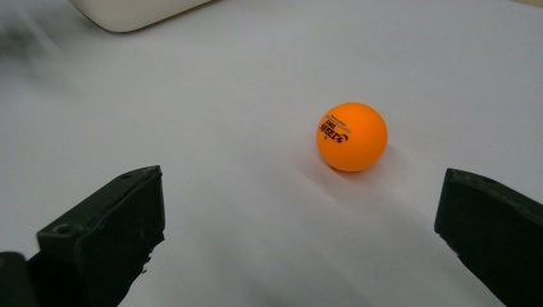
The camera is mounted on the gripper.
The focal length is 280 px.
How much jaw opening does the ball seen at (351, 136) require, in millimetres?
roughly 38 millimetres
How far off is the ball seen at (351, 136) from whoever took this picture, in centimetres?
roughly 14.4 centimetres
